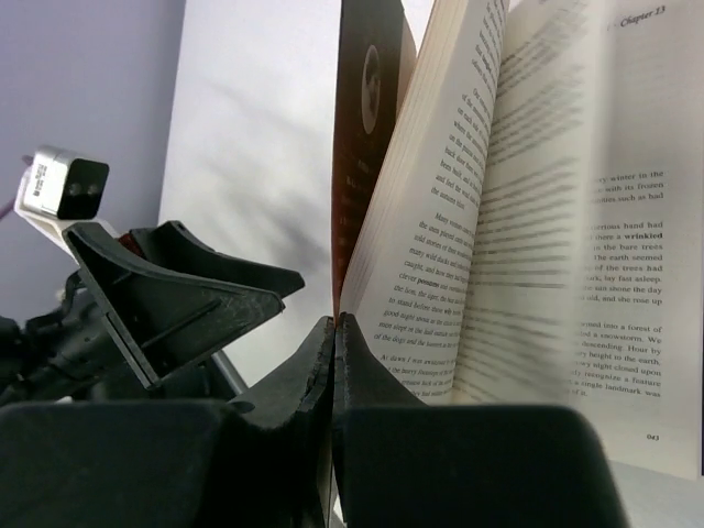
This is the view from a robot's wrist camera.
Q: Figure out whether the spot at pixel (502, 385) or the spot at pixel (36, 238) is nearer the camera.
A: The spot at pixel (502, 385)
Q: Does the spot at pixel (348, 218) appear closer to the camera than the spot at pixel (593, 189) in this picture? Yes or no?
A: Yes
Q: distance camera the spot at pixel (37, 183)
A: About 26.3 cm
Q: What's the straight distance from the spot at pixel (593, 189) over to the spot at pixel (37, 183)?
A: About 31.5 cm
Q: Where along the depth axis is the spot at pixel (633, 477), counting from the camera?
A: About 20.6 cm
